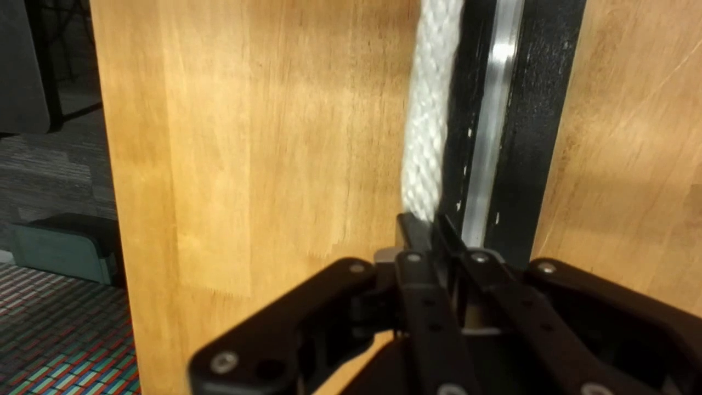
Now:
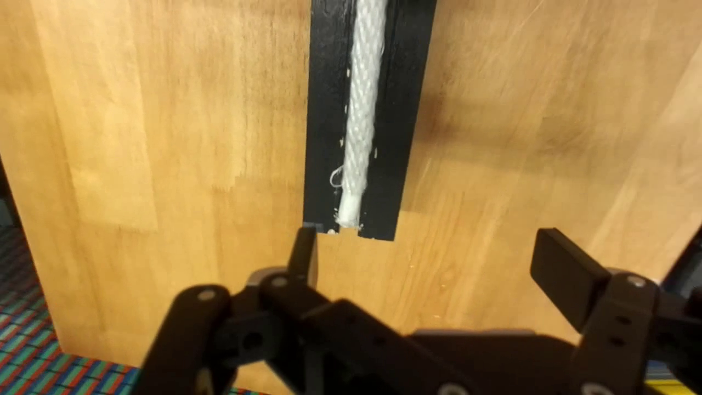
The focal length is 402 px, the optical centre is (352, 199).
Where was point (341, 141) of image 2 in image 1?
[458, 205]
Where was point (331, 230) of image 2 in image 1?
hidden
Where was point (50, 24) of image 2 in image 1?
[178, 101]
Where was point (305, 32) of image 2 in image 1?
hidden
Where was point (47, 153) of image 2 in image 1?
[159, 217]
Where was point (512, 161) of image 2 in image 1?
[653, 233]
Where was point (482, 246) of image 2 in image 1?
hidden
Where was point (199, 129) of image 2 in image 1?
[301, 195]
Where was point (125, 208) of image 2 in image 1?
[222, 273]
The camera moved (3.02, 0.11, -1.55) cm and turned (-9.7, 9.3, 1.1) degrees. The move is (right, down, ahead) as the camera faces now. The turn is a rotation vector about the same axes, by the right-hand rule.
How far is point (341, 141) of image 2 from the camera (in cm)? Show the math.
In image 1: (458, 205)
Lens distortion: small
Without the rotation = (458, 205) rotated by (9.7, -9.3, -1.1) degrees = (391, 136)
Shift in x = 391 - 341 = 50 px
Pixels from centre = 391 - 352 = 39 px
Depth = (focal length * move right - pixels from centre * move ahead) / shift = (402 * 3.02 - 39 * (-1.55)) / 50 = (1214.04 - (-60.45)) / 50 = 1274.49 / 50 = 25.5 cm
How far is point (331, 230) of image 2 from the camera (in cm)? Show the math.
In image 1: hidden, so can't triangulate
Depth by eye ≈ 29.3 cm
